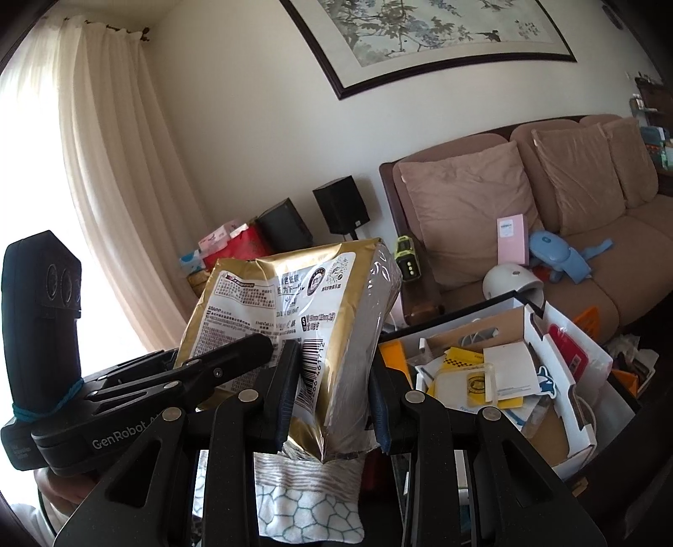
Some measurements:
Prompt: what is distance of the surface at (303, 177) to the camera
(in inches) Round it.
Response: 48 in

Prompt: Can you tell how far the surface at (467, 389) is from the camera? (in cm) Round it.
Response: 26 cm

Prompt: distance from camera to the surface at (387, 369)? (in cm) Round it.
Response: 9 cm

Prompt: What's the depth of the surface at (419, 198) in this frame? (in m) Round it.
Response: 0.92 m

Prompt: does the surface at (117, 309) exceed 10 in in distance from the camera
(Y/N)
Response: Y

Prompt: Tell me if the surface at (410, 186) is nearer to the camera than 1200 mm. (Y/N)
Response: Y

